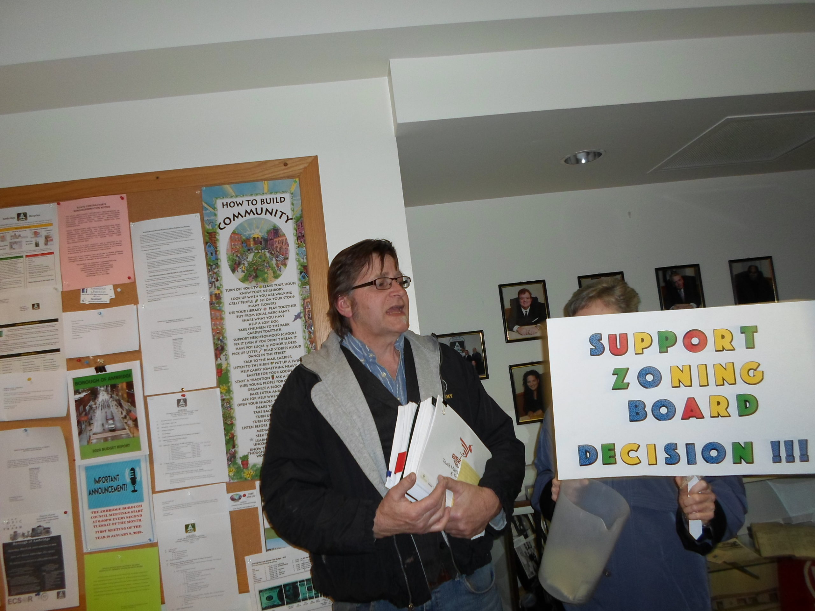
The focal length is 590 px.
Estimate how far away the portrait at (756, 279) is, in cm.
287.8
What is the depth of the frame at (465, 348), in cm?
275.7
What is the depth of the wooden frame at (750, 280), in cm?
287.8
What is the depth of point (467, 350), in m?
2.747
